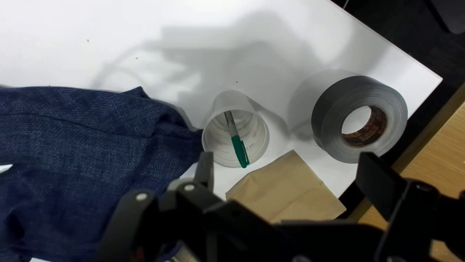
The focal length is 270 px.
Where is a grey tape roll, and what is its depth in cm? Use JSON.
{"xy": [327, 120], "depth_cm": 43.1}
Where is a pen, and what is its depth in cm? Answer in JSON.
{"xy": [240, 149], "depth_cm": 38.8}
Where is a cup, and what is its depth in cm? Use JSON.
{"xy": [232, 100], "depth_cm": 38.0}
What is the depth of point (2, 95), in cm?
38.0
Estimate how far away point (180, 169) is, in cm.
44.1
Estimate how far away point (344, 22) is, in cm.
40.4
